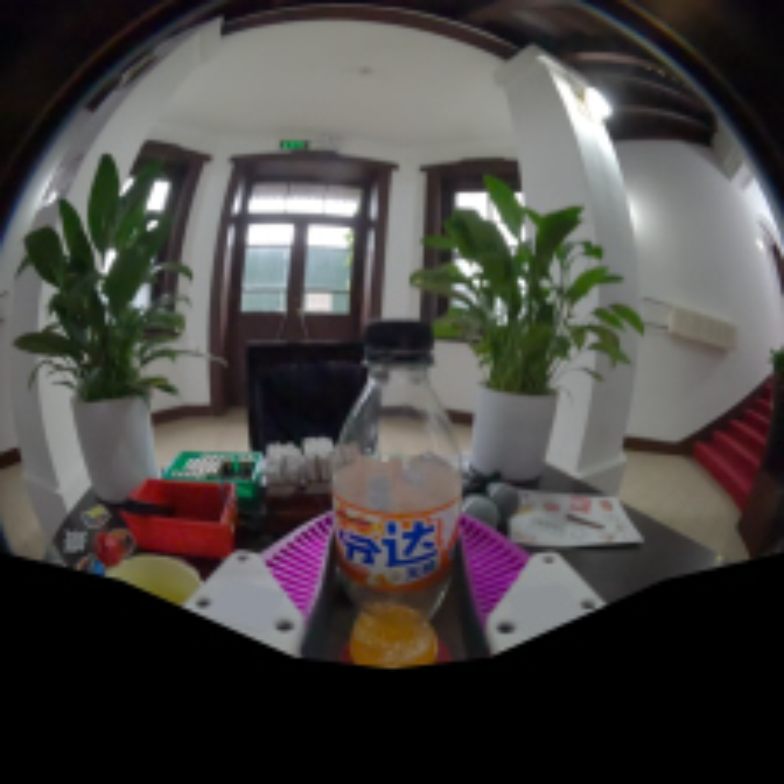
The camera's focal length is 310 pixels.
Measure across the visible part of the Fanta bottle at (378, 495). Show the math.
Actual span ~ 4.5 cm
Edges: (334, 495), (460, 495)
Span in the image = 460 - 334 = 126 px
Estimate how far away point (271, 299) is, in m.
3.406
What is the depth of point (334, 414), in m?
0.866
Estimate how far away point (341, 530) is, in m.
0.107
